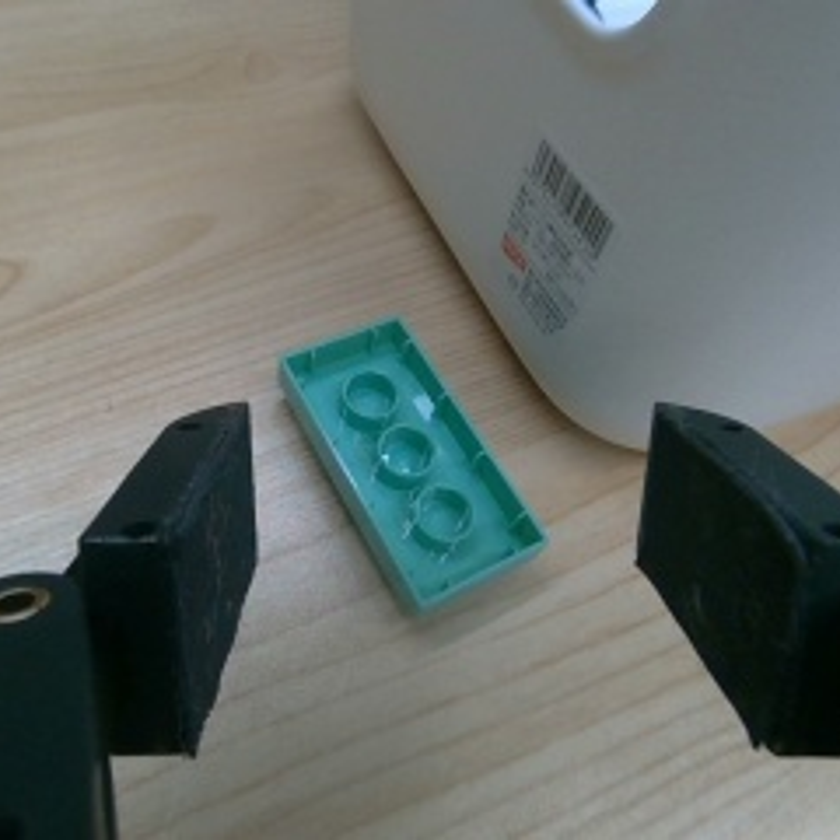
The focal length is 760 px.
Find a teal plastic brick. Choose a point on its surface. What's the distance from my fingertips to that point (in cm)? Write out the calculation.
Where the fingertips would meet: at (440, 471), depth ~ 11.4 cm
Teal plastic brick: at (449, 526), depth ~ 16.1 cm
Forward = object depth - fingertip depth = 16.1 - 11.4 = 4.7 cm
Right of the fingertips ~ 0.6 cm
Down from the fingertips ~ 1.5 cm
Total distance = sqrt(forward**2 + right**2 + down**2) = sqrt(4.7**2 + 0.6**2 + 1.5**2) = 5.0 cm
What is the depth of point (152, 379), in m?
0.18
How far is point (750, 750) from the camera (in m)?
0.15
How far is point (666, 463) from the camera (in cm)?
9.5
